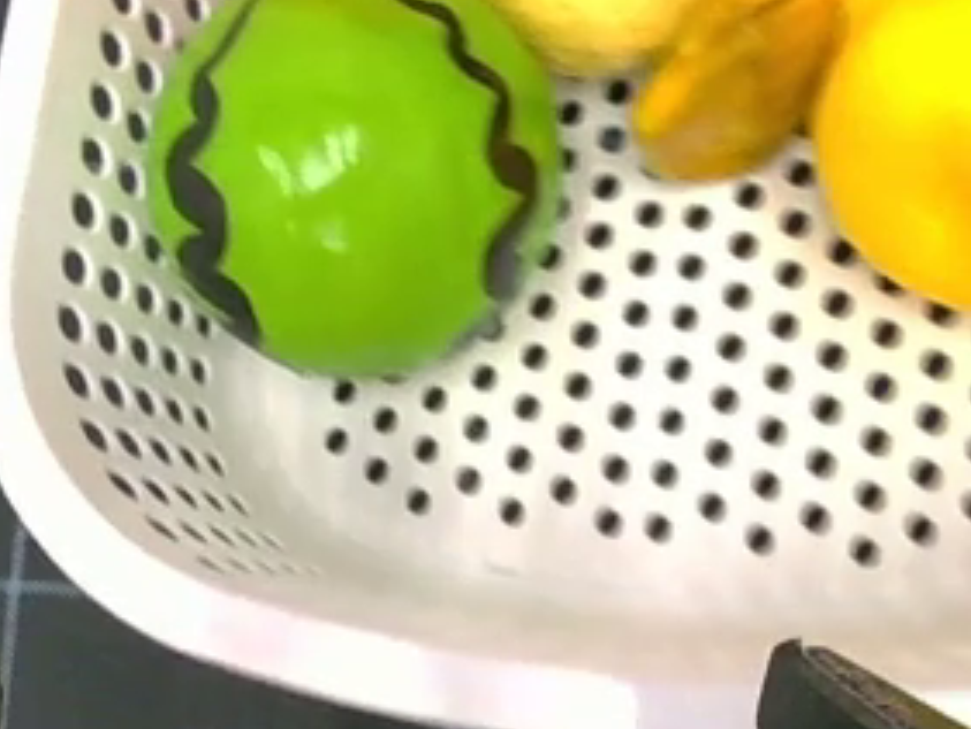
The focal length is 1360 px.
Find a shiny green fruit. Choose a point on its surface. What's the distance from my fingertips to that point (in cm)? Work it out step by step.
Where the fingertips would meet: at (370, 687), depth ≈ 14.9 cm
Shiny green fruit: at (357, 136), depth ≈ 23.7 cm
Ahead = object depth - fingertip depth = 23.7 - 14.9 = 8.8 cm
Right of the fingertips ≈ -0.4 cm
Down from the fingertips ≈ -8.6 cm
Total distance = √(ahead² + right² + down²) = √(8.8² + (-0.4)² + (-8.6)²) = 12.3 cm
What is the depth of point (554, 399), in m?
0.299
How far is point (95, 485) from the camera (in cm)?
23.7
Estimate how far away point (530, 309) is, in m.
0.306
